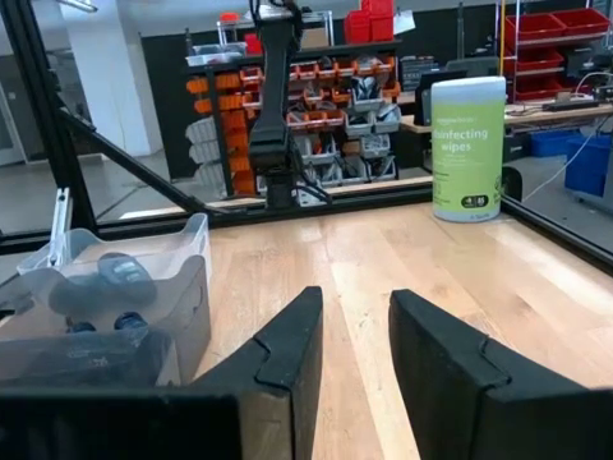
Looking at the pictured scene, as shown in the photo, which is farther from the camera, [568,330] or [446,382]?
[568,330]

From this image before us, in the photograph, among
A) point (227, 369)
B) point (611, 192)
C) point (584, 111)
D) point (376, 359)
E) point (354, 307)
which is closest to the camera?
point (227, 369)

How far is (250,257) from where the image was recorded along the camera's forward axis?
0.629m

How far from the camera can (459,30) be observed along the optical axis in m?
3.551

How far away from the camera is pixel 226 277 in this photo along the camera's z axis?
1.870 feet

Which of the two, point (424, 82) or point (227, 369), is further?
point (424, 82)

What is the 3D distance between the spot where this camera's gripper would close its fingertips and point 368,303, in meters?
0.363

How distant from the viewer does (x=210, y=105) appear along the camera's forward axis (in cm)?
256.9

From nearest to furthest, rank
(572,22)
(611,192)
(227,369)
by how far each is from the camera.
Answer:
(227,369) → (611,192) → (572,22)

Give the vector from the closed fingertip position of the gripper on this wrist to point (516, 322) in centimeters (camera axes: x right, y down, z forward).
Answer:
(19.0, 7.0, 28.3)

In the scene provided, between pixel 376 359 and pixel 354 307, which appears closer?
pixel 376 359

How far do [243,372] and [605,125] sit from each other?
3.258 meters

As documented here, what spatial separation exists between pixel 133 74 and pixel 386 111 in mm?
3183

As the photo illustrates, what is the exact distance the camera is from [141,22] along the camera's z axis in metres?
4.042

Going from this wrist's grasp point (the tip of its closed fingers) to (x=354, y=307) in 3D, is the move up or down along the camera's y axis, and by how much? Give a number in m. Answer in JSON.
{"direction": "down", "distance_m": 0.066}

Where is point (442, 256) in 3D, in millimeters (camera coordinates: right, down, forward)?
(182, 35, 550)

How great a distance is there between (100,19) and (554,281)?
4.867 metres

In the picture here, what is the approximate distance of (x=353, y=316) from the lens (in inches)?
17.32

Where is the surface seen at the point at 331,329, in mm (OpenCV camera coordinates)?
(26, 101, 422)

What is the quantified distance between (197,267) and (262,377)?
384 mm

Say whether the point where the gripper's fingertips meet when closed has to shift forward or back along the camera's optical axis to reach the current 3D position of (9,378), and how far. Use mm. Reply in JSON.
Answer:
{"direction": "forward", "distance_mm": 203}

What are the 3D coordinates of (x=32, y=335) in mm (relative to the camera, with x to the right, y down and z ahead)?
(-297, 114, 447)

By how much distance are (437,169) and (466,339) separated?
62.4 cm

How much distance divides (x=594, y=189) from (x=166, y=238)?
2980mm

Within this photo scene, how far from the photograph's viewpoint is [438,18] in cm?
357.1

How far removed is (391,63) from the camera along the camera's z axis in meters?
2.165

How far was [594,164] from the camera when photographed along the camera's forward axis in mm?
2703
